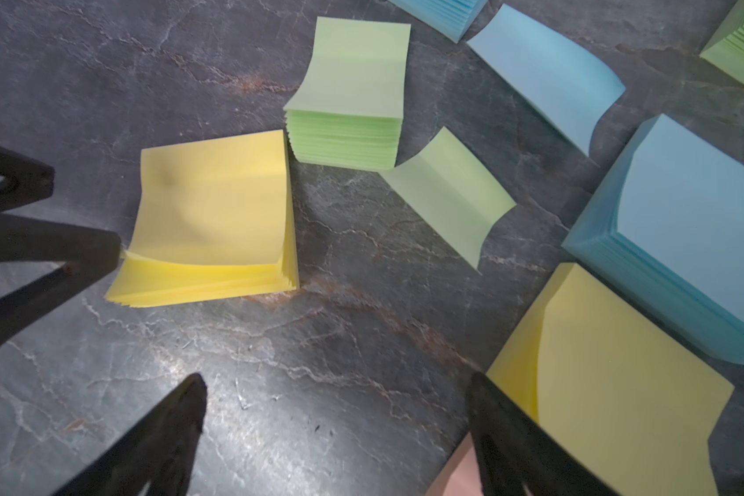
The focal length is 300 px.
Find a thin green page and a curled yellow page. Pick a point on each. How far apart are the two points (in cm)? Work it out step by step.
Thin green page: at (443, 181), depth: about 15.4 cm
Curled yellow page: at (211, 247), depth: about 13.9 cm
Gap across the image: about 11.8 cm
Depth gap = 15.4 - 13.9 = 1.5 cm
Straight-line distance = sqrt(gap across the image^2 + depth gap^2) = sqrt(11.8^2 + 1.5^2) = 11.9 cm
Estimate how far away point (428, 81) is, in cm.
16.6
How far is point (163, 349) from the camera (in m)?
0.15
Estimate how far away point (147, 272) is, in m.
0.13
